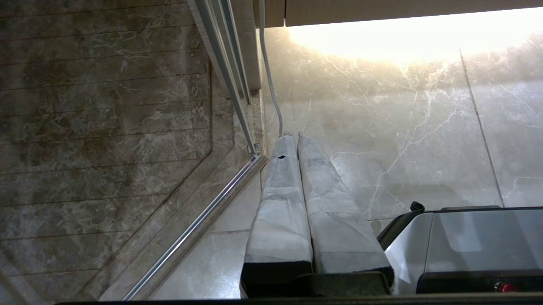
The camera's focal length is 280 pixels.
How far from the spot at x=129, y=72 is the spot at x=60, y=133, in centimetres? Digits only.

22.4

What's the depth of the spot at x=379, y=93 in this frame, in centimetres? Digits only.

70.1

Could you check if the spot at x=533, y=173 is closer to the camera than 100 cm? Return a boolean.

True

